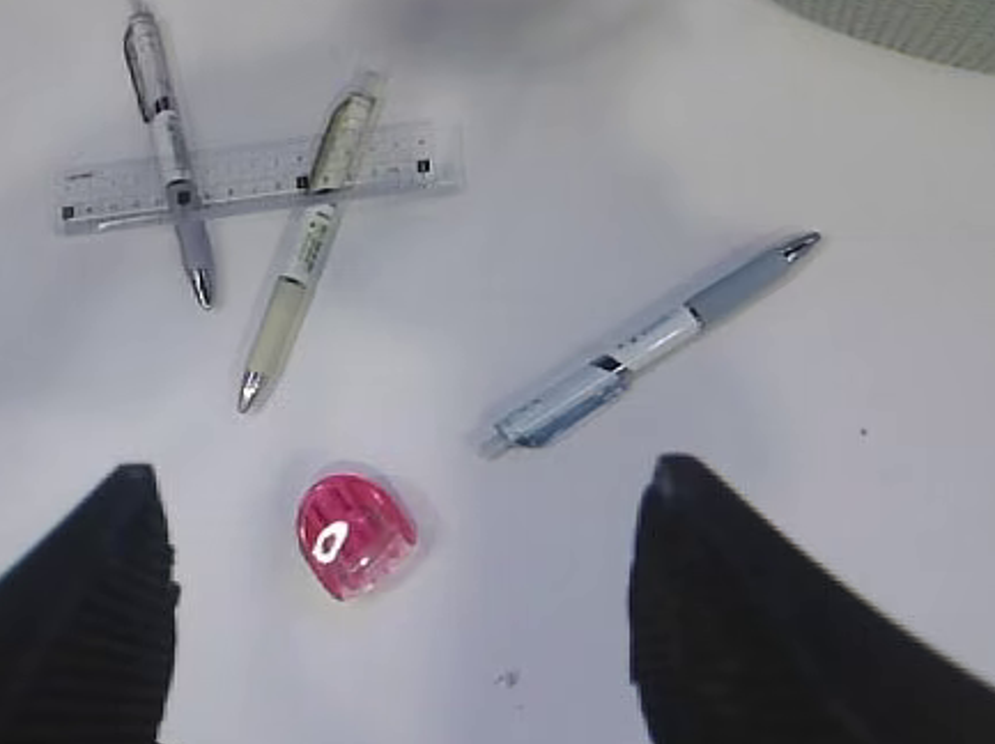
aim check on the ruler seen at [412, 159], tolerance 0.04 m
no
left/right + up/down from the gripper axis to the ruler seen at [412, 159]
0.014 m to the right, then 0.080 m down
